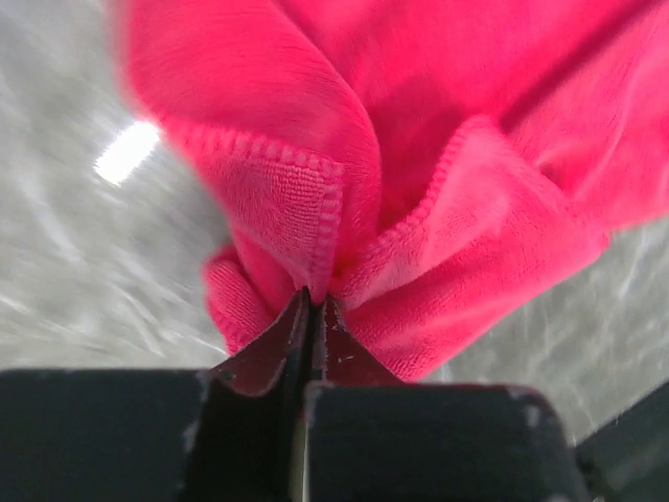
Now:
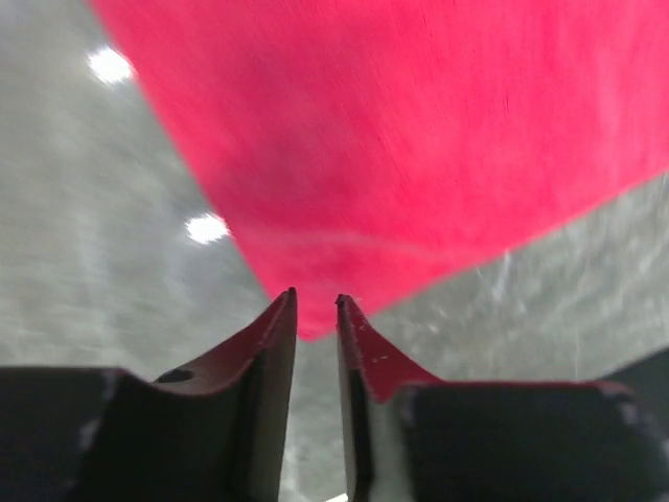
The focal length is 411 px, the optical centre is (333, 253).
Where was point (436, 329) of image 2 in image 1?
hidden
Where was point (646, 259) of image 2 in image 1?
[622, 284]
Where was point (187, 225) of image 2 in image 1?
hidden
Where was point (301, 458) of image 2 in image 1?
out of view
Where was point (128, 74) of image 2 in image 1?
out of view
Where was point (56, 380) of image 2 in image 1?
on the gripper
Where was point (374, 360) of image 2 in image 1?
on the gripper
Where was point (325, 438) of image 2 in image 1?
out of view
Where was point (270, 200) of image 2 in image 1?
hidden
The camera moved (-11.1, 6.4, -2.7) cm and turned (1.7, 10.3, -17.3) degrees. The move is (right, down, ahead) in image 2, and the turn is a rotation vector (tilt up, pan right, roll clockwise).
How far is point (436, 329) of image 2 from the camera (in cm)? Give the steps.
Match in image 1: hidden, so can't triangulate
Estimated depth ~ 27.0 cm
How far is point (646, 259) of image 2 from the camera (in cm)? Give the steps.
Match in image 1: (622, 284)
Lens distortion: small
Without the rotation = (622, 284) rotated by (-1.7, -10.3, 17.3) degrees = (504, 359)
Parallax in x = 504 - 646 = -142 px
Pixels from centre = 504 - 333 = 171 px
Depth = (focal length * move right - pixels from centre * move ahead) / parallax = (411 * (-11.1) - 171 * (-2.7)) / (-142) = (-4562.1 - (-461.7)) / (-142) = -4100.4 / (-142) = 28.9 cm
